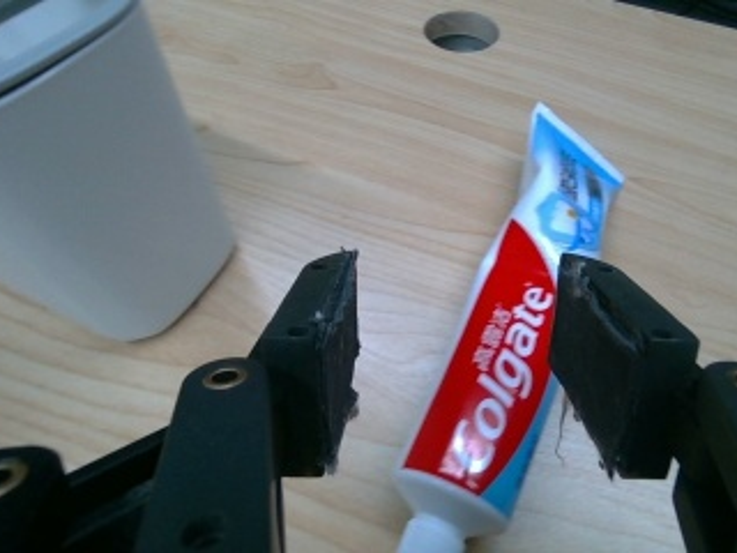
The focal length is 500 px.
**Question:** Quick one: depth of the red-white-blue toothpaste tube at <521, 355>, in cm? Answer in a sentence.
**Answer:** It's 15.7 cm away.

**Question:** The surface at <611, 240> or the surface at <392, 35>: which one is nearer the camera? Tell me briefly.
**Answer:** The surface at <611, 240>, by the look of it.

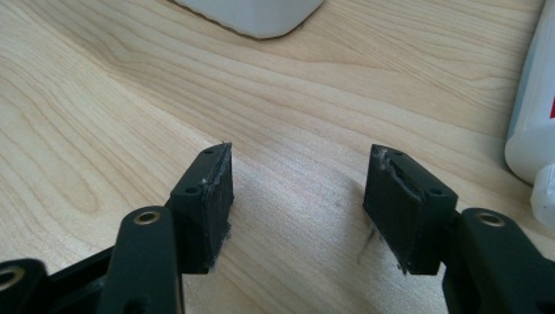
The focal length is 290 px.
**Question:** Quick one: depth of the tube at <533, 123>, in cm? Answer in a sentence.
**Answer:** It's 9.6 cm away.

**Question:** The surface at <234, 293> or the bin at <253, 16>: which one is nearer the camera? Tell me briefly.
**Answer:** The surface at <234, 293>, by the look of it.

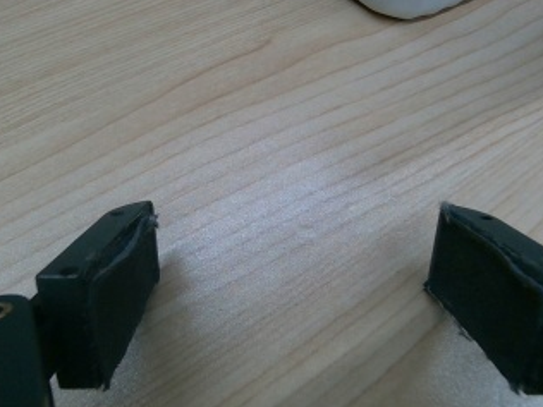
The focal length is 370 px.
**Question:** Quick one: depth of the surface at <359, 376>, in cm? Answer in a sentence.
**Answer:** It's 9.6 cm away.

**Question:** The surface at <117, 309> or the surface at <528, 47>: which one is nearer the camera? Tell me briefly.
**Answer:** The surface at <117, 309>, by the look of it.

